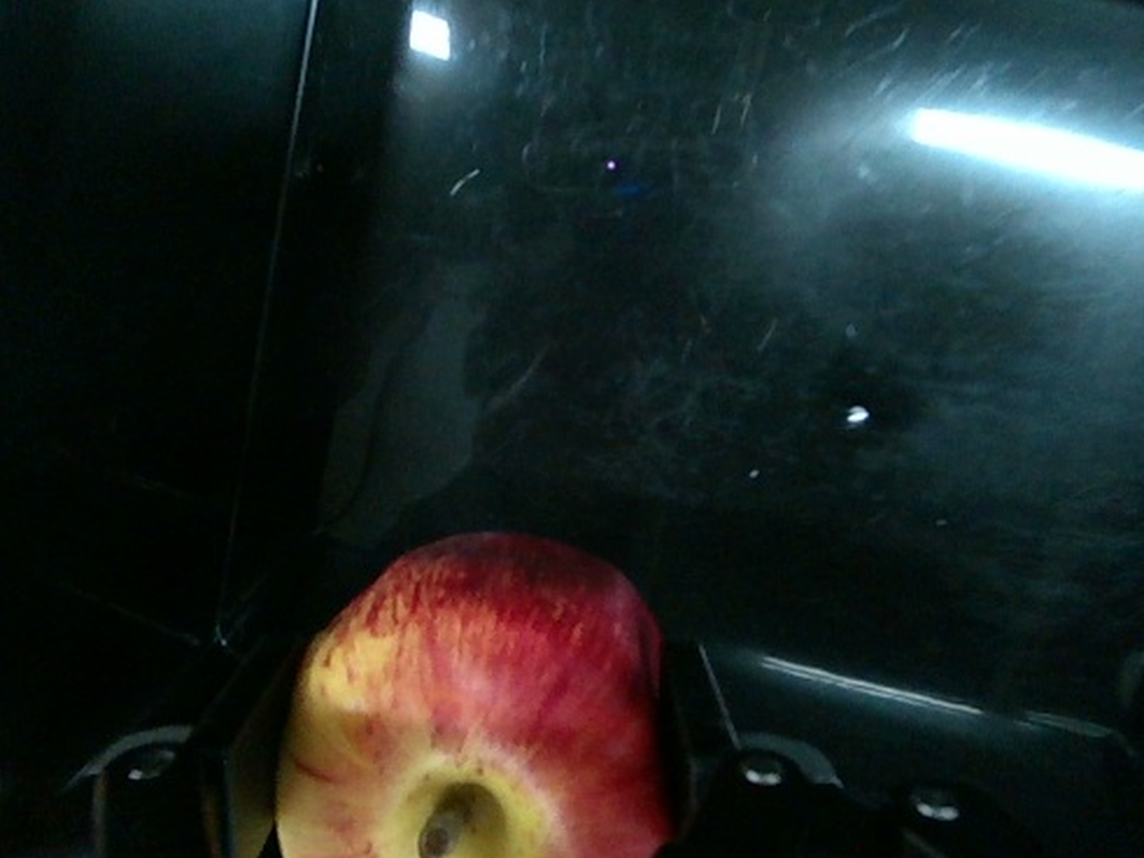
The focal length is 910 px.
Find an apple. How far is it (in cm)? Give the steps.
Pixel: (474, 765)
Edges: (287, 726), (658, 726)
Size in the image = 658 - 287 = 371 px
True size ≈ 5.6 cm
Distance = focal length · true size / size in the image = 910 · 5.6 / 371 = 13.7 cm
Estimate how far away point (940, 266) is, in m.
0.207
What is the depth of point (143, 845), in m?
0.092
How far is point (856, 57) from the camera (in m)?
0.200
